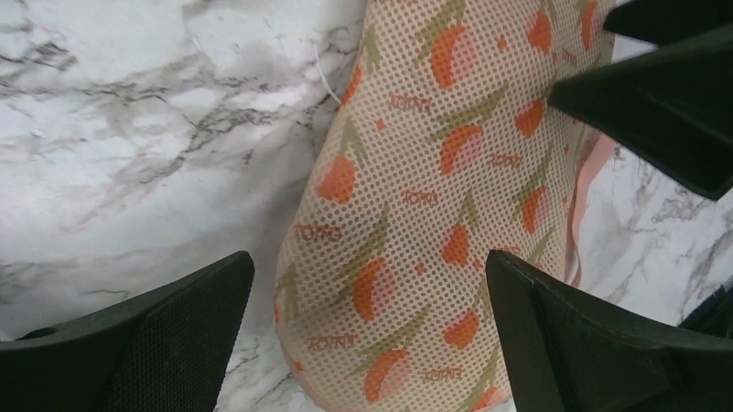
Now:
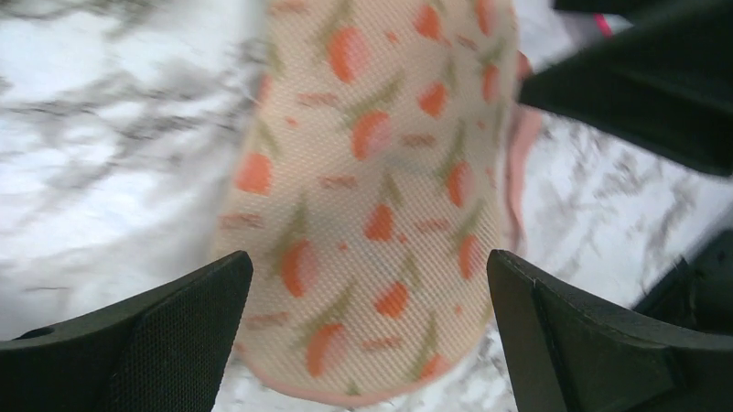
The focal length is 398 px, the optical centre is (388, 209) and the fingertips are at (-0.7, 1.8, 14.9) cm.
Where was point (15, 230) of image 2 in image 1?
[77, 226]
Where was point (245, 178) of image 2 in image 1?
[326, 184]
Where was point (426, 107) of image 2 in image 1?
[520, 124]
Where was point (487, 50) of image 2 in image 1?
[584, 67]
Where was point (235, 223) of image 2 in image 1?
[309, 234]
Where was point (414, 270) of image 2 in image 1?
[485, 299]
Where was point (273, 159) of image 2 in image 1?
[358, 166]
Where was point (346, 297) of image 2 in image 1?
[416, 322]
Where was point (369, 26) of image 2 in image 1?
[479, 26]
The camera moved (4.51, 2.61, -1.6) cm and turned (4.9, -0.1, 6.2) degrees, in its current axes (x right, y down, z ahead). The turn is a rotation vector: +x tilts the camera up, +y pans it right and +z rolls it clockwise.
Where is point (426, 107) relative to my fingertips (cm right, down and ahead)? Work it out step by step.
Same point in image 1: (520, 124)
Lens distortion: small
Corrected for the turn = (520, 124) rotated by (-4.9, 0.1, -6.2) degrees = (511, 145)
Parallax in x = 511 - 426 = 85 px
Pixels from centre = 511 - 388 = 123 px
Depth = (focal length * move right - pixels from centre * move ahead) / parallax = (398 * 4.51 - 123 * (-1.6)) / 85 = (1794.98 - (-196.8)) / 85 = 1991.78 / 85 = 23.4 cm
Right of the camera = (x - centre x) * depth / focal length = (426 - 388) * 23.4 / 398 = 2.2 cm
Down from the camera = (y - centre y) * depth / focal length = (107 - 209) * 23.4 / 398 = -6.0 cm
From the fingertips = (right, down, depth) - fingertips = (2.2, -6.0, 23.4) - (-0.7, 1.8, 14.9) = (2.9, -7.8, 8.5) cm
Between the fingers? no
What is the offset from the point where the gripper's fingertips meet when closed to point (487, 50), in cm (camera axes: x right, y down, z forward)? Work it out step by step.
Same point in image 1: (584, 67)
Lens distortion: small
Corrected for the turn = (584, 67) rotated by (-4.9, 0.1, -6.2) degrees = (565, 85)
Parallax in x = 565 - 487 = 78 px
Pixels from centre = 565 - 388 = 177 px
Depth = (focal length * move right - pixels from centre * move ahead) / parallax = (398 * 4.51 - 177 * (-1.6)) / 78 = (1794.98 - (-283.2)) / 78 = 2078.18 / 78 = 26.6 cm
Right of the camera = (x - centre x) * depth / focal length = (487 - 388) * 26.6 / 398 = 6.6 cm
Down from the camera = (y - centre y) * depth / focal length = (50 - 209) * 26.6 / 398 = -10.6 cm
From the fingertips = (right, down, depth) - fingertips = (6.6, -10.6, 26.6) - (-0.7, 1.8, 14.9) = (7.3, -12.4, 11.7) cm
Between the fingers? no
